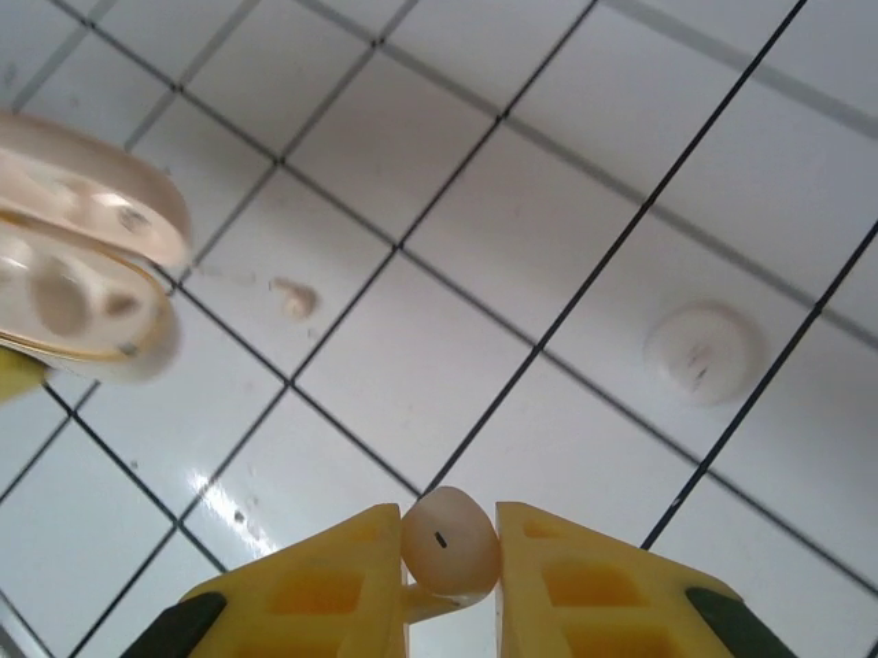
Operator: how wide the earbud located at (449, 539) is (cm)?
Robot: 1.4cm
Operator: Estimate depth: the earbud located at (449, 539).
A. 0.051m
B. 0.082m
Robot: B
